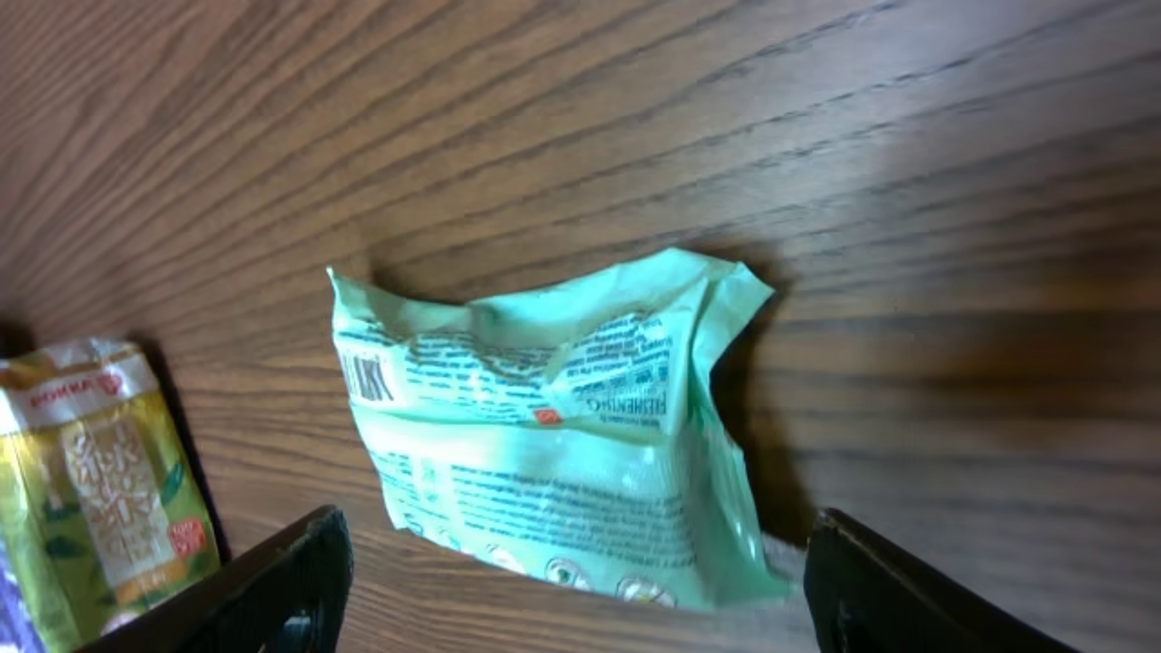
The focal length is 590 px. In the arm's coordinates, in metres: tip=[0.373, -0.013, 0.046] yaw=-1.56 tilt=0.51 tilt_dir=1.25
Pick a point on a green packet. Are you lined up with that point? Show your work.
Green packet: at (554, 450)
Where the gripper would land: (633, 472)
Gap right in the picture ~ -0.019 m
Gap up in the picture ~ 0.000 m
Picture right, in the arm's axes = (cos(yaw), sin(yaw)) = (cos(-1.56), sin(-1.56)) = (0.011, -1.000)
Picture up, in the arm's axes = (-sin(yaw), cos(yaw)) = (1.000, 0.011)
Move = gap right * picture right + gap up * picture up = -0.019 * (0.011, -1.000) + 0.000 * (1.000, 0.011) = (0.000, 0.019) m
Goal = tip + move = (0.373, -0.013) + (0.000, 0.019) = (0.373, 0.006) m
Length of the move = sqrt(0.000**2 + 0.019**2) = 0.019 m
Lined up (within 0.02 m)? 0.019 < 0.02, so yes
